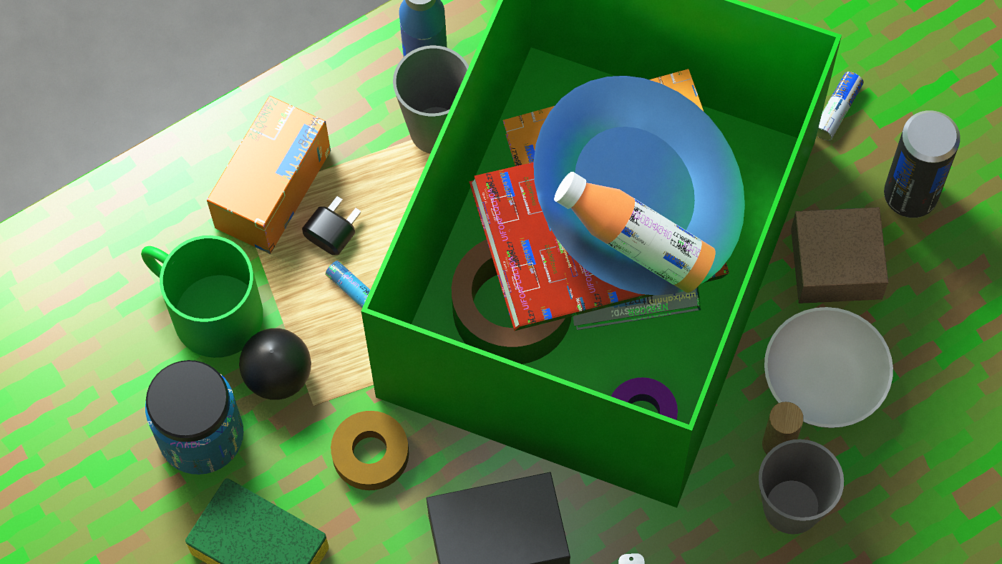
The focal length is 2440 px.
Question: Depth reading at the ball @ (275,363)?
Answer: 223 cm

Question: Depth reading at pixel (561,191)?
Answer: 212 cm

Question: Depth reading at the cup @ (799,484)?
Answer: 225 cm

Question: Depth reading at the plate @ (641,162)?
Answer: 221 cm

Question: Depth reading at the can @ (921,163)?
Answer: 224 cm

